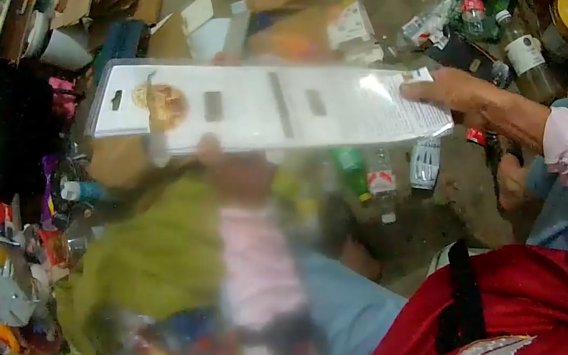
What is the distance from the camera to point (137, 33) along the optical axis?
1049 mm

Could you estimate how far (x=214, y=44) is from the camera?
95.1cm

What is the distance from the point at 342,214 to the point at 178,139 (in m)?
0.539

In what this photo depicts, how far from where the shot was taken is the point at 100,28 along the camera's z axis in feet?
3.390

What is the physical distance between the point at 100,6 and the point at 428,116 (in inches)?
48.67

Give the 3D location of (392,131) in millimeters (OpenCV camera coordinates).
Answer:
(117, -49, 337)

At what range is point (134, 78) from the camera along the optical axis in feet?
0.929

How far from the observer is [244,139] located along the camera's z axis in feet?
0.983

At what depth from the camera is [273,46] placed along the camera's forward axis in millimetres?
797

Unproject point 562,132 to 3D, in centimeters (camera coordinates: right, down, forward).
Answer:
(27.4, -3.9, 23.4)

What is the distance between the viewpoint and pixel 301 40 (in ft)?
2.575

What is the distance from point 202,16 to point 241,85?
0.826 meters

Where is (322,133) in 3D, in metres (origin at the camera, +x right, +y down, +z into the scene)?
(0.038, -0.044, 0.322)

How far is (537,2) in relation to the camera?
0.519 metres

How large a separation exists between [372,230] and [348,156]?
0.606ft

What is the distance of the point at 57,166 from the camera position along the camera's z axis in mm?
1108
